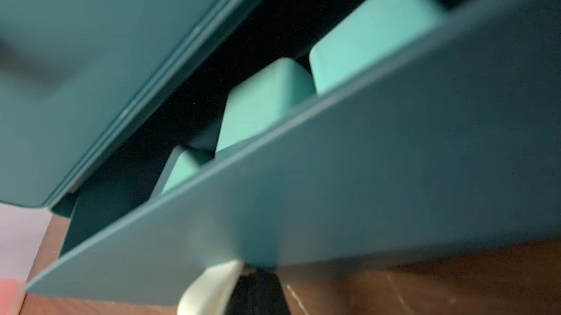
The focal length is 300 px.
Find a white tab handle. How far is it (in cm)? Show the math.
Location: (206, 296)
Opposite edges: (187, 289), (227, 305)
Span in the image = √((227 − 187)² + (305 − 289)²) = 43 px
Physical span ≈ 1.1 cm
Distance = focal length × physical span ÷ span in the image = 300 × 1.1 ÷ 43 = 7.7 cm
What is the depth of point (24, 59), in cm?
7.0
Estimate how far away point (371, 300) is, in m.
0.093
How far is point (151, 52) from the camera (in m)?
0.072
